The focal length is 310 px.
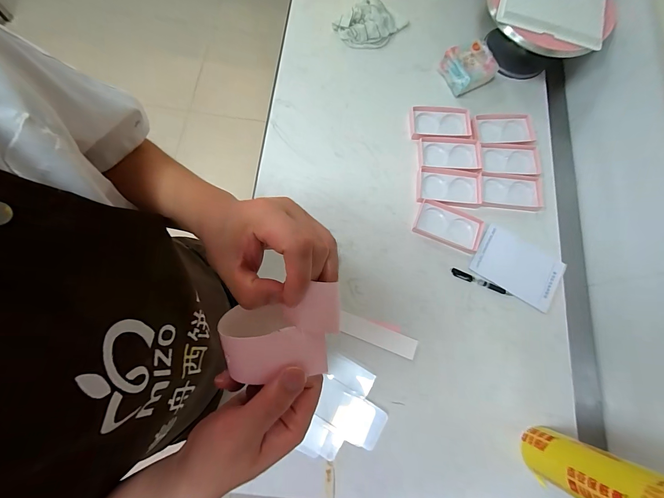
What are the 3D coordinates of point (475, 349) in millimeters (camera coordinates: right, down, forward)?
(300, 209, 640)

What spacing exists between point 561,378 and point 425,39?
895 mm

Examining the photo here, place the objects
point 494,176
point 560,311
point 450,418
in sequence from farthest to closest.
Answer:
point 494,176 → point 560,311 → point 450,418

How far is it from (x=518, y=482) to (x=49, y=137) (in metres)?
0.831

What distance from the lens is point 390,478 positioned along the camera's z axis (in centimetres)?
57.3

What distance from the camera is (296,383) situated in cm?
22.5

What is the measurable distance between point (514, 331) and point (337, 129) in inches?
24.38

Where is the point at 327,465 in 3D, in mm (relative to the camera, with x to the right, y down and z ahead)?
(-8, 400, 567)

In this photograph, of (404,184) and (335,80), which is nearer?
(404,184)

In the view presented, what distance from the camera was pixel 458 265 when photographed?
0.683 metres

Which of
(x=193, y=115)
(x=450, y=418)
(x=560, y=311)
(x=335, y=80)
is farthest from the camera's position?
(x=193, y=115)

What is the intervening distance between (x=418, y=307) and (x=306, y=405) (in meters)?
0.461

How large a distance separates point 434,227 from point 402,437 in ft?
1.430

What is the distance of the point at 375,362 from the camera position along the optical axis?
61.1 centimetres

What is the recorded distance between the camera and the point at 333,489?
21.90 inches

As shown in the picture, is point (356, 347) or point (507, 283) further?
point (507, 283)

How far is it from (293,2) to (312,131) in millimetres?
368

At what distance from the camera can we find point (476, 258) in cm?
68.6

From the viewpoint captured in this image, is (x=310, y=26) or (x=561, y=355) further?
(x=310, y=26)

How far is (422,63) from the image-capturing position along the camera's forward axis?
2.684ft

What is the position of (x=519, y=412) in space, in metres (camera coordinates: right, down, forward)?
(0.374, 0.326, 0.610)

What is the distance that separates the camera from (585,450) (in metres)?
0.500

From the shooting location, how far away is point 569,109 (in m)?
0.893
